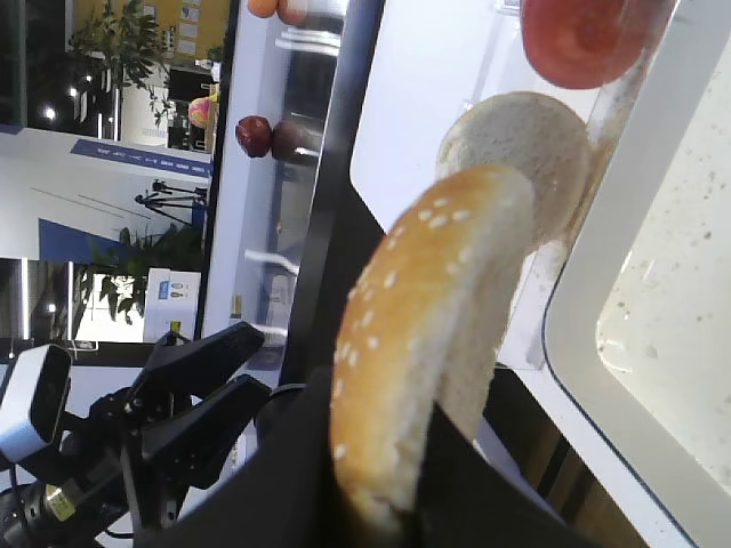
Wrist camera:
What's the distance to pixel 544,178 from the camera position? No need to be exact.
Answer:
28 cm.
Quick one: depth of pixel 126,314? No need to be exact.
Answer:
400 cm.
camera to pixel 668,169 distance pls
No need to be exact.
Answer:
25 cm.
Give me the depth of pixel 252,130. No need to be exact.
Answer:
111 cm.
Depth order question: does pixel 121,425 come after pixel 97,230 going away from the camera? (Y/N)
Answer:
N.
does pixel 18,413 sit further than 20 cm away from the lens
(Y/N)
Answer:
Y.
